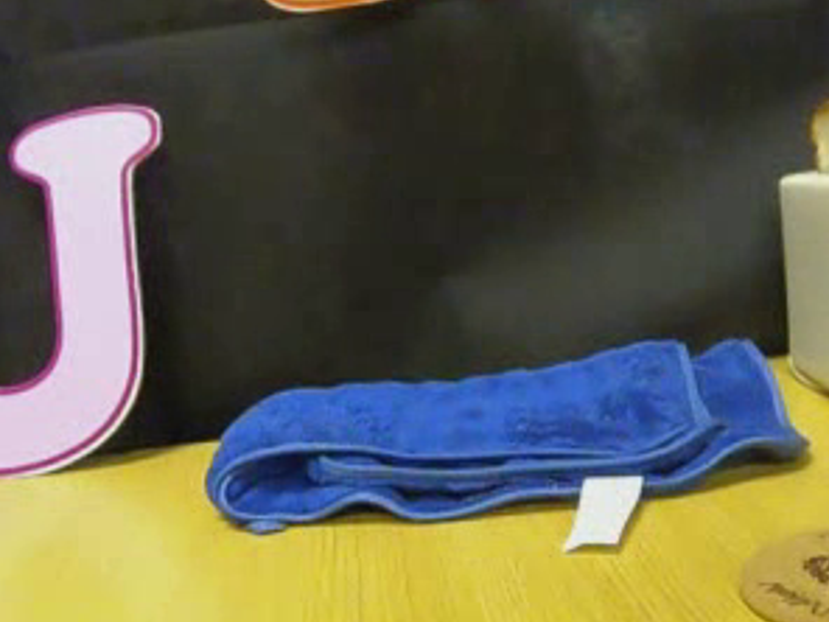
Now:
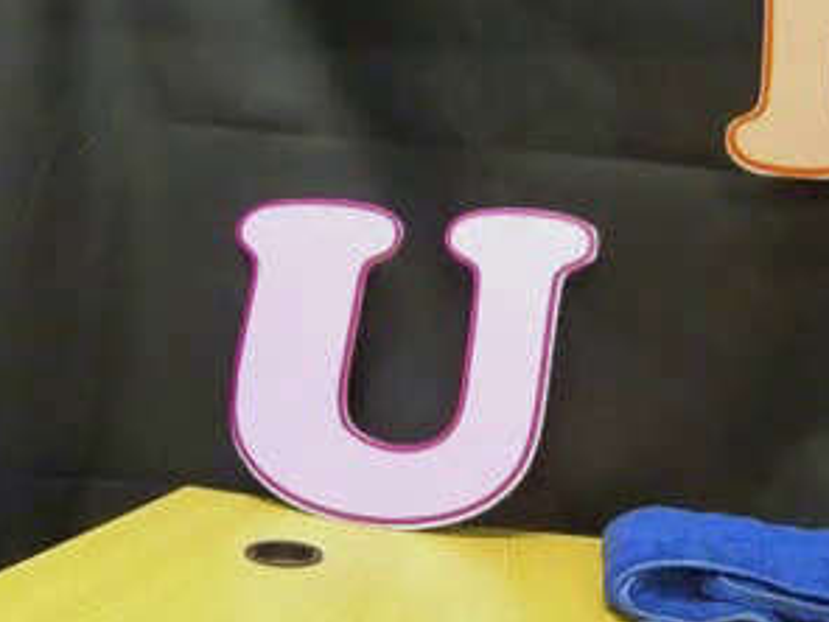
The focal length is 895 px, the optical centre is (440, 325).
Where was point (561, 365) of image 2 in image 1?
[153, 263]
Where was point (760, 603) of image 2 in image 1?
[371, 479]
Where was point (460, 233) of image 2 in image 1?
[24, 152]
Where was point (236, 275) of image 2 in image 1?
out of view
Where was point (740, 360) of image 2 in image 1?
[340, 218]
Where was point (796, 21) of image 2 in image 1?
out of view
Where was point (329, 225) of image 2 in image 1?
out of view
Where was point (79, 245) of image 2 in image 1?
out of view
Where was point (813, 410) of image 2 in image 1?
[437, 256]
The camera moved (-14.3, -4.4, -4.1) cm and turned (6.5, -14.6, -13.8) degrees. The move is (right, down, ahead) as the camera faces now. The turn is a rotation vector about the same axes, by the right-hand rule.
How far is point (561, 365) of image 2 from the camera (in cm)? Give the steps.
Match in image 1: (153, 263)
Lens distortion: too large to triangulate
Estimated depth ≈ 76.7 cm
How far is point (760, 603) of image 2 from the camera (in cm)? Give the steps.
Match in image 1: (371, 479)
Lens distortion: too large to triangulate
Estimated depth ≈ 51.2 cm
